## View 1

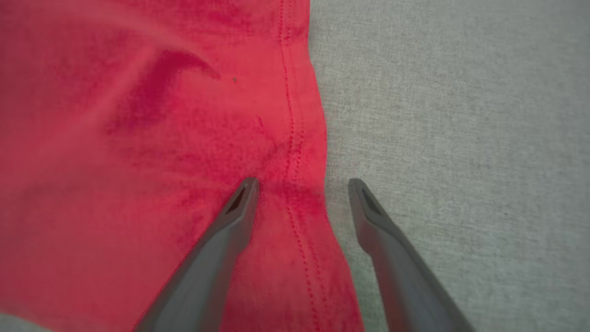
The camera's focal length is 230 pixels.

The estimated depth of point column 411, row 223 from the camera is 102mm.
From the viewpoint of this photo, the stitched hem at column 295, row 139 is 110mm away.
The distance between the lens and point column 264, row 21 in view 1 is 142mm.
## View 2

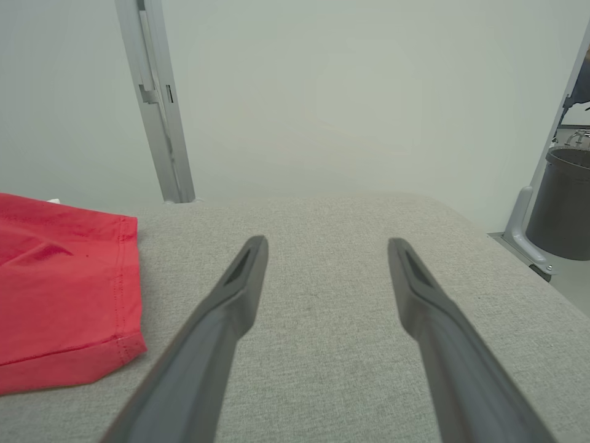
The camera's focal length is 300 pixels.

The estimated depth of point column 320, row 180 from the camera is 781mm.
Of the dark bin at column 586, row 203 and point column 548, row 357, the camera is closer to point column 548, row 357.
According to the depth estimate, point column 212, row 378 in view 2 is 67mm from the camera.
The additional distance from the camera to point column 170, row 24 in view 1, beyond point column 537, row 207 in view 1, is 36mm.
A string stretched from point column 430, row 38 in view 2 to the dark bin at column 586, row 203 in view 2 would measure 707mm.
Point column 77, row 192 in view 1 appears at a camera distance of 104mm.
